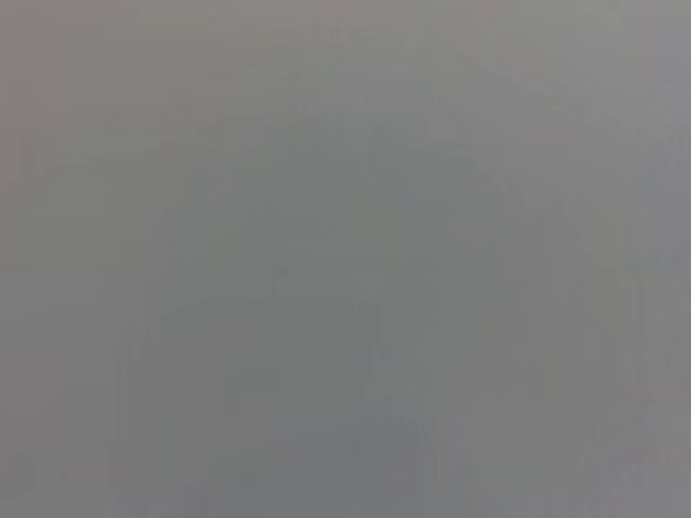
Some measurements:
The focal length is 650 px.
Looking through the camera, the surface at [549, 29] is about 307 mm away.
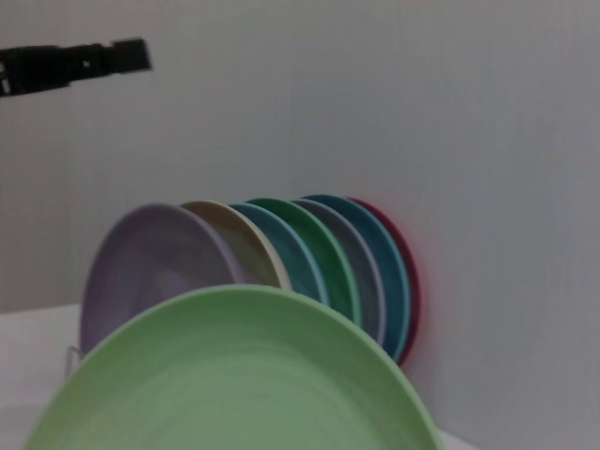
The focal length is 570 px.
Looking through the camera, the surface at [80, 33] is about 876 mm away.
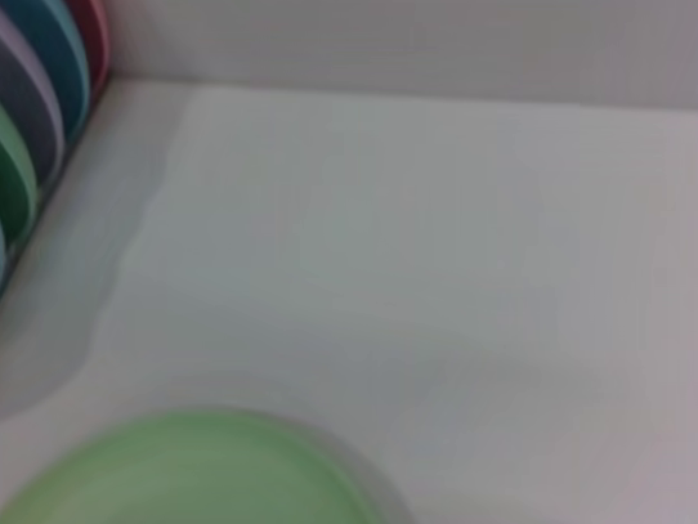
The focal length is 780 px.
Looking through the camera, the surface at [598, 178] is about 371 mm away.
